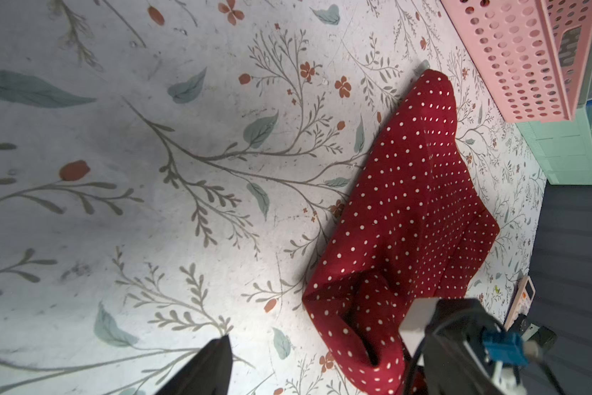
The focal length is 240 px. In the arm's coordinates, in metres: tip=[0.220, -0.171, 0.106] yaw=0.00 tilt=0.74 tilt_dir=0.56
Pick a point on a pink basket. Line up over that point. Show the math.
Pink basket: at (514, 34)
Spot straight below the gripper: (244, 280)
Offset right in the image ≈ 0.287 m
Offset up in the image ≈ 0.218 m
Image right, in the arm's axes = (cos(yaw), sin(yaw)) = (cos(0.00), sin(0.00)) = (1.000, 0.000)
Image up, in the arm's axes = (-sin(yaw), cos(yaw)) = (0.000, 1.000)
Move = offset right · image right + offset up · image up = 0.287 · (1.000, 0.000) + 0.218 · (0.000, 1.000) = (0.287, 0.218) m
New position = tip + move = (0.220, -0.171) + (0.287, 0.218) = (0.507, 0.047) m
Length of the move = √(0.287² + 0.218²) = 0.360 m
Lined up to begin with (within 0.02 m)? 0.360 ≥ 0.02, so no
